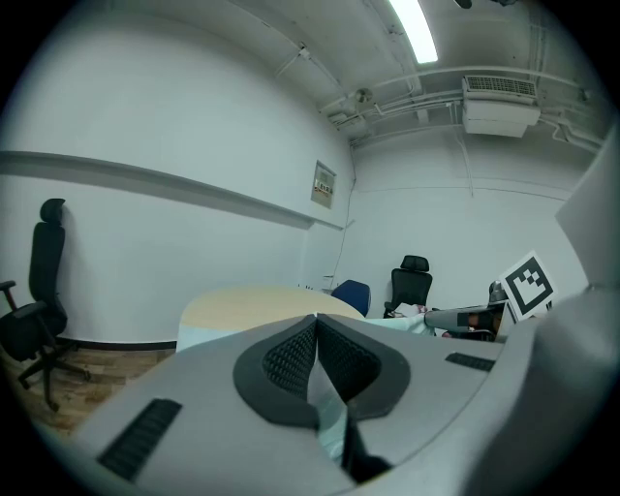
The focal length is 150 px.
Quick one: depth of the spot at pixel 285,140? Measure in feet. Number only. 4.3
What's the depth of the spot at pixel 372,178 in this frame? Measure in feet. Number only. 6.8
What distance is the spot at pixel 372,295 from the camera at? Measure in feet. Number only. 6.4
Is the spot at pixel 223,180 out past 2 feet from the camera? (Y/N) Y.
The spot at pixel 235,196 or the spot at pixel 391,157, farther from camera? spot at pixel 391,157
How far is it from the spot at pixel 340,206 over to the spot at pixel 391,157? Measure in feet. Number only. 3.7
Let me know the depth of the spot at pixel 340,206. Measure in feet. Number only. 7.0
